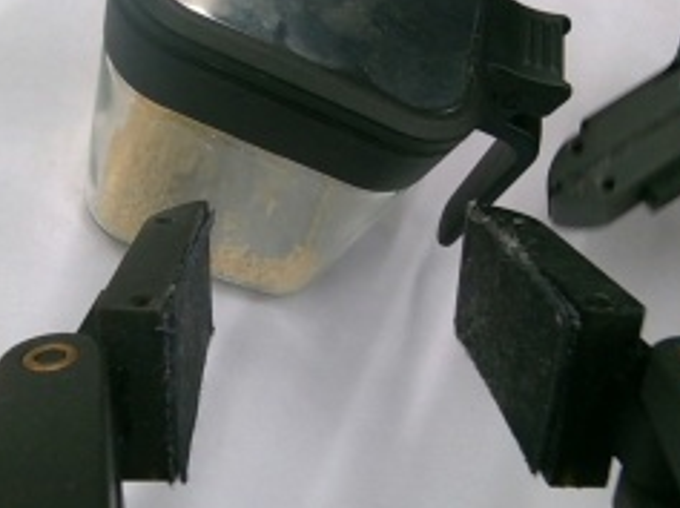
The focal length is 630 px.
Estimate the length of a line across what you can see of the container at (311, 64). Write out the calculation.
Physical size ≈ 9.7 cm
Opposite edges: (98, 96), (563, 96)
Size in pixels = 563 - 98 = 465 px
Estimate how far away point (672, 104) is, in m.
0.143
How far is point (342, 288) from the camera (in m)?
0.195
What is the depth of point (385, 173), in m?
0.119
